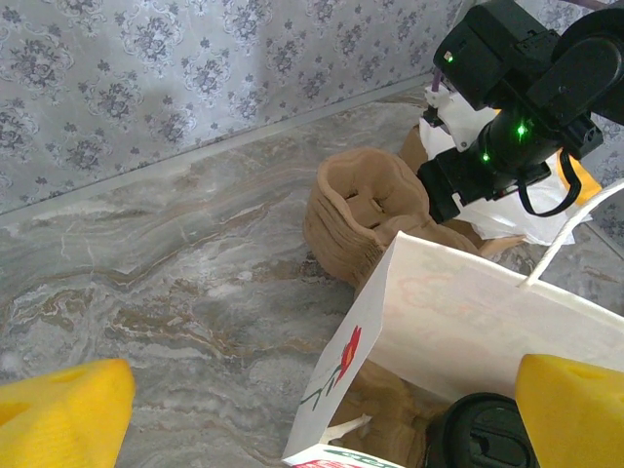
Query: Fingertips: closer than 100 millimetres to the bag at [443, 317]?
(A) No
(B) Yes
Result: A
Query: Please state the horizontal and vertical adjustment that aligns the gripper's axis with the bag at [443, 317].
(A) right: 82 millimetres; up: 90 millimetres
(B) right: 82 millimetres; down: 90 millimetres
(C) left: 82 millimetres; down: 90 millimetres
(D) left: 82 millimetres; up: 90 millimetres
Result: B
